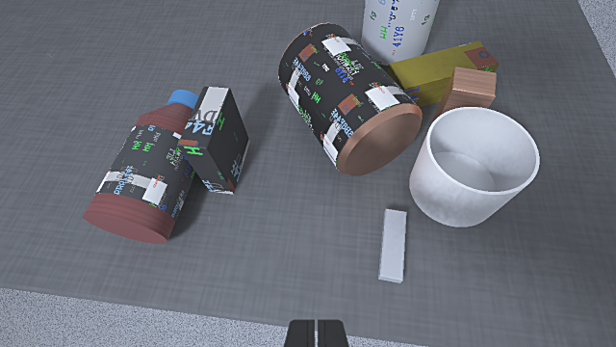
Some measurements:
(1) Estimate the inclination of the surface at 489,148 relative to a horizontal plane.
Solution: 89°
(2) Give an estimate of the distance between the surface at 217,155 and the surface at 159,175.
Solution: 4.2 centimetres
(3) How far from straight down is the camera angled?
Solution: 30°
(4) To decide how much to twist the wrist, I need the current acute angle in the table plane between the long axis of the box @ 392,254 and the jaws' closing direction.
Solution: 79°
